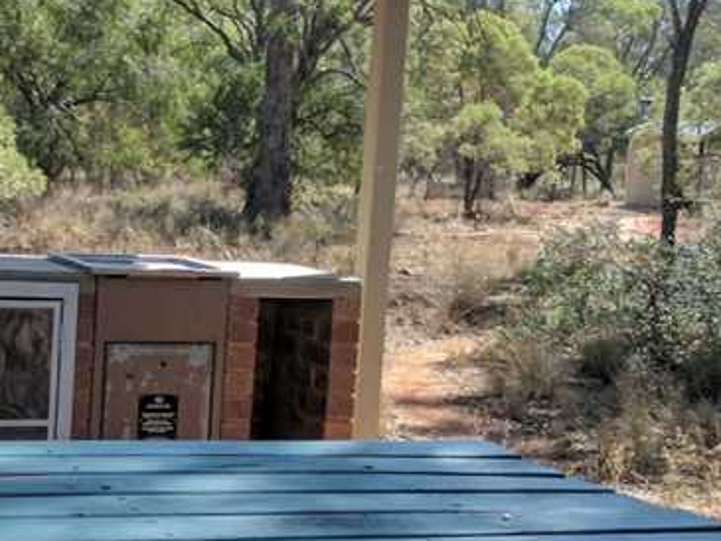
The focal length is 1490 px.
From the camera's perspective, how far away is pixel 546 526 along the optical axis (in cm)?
291

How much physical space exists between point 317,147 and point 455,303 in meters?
9.24

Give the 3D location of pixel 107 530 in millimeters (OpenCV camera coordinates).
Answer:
(-423, 436, 2461)

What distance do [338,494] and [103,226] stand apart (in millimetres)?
14918

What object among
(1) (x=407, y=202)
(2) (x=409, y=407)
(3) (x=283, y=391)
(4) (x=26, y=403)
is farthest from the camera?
(1) (x=407, y=202)

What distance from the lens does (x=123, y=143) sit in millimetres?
26010

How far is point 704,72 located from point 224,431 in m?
21.4

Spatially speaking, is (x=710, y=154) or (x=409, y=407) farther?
(x=710, y=154)

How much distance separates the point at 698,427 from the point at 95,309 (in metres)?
4.99

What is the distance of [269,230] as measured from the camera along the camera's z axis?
1916cm

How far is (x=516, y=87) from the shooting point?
3130 centimetres

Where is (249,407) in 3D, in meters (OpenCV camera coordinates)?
(-0.42, 0.52, 5.64)

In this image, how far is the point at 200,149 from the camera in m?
25.6

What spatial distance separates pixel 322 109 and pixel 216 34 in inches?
246

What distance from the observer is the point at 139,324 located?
5.35 m

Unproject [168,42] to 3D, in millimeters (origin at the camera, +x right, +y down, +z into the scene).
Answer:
(-3521, -4204, 27288)

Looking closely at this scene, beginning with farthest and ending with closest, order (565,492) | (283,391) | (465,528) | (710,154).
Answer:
(710,154)
(283,391)
(565,492)
(465,528)

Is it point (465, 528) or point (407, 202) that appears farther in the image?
point (407, 202)

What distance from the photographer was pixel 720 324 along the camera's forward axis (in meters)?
11.1

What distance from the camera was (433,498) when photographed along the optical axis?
3.05 metres

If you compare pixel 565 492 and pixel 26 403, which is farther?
pixel 26 403

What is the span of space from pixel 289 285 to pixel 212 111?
2029cm

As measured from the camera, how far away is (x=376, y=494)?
3014 mm
